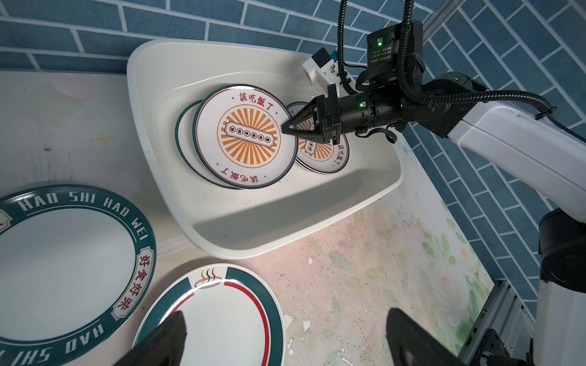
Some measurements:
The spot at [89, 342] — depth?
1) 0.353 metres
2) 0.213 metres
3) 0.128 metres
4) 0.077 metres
2)
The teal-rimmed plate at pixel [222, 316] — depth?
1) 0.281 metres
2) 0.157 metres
1)
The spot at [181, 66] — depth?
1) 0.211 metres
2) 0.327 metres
2)
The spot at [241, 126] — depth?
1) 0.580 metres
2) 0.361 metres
2)
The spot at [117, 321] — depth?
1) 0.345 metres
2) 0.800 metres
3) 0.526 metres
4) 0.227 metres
4)
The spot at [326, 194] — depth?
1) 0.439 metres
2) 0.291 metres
1)
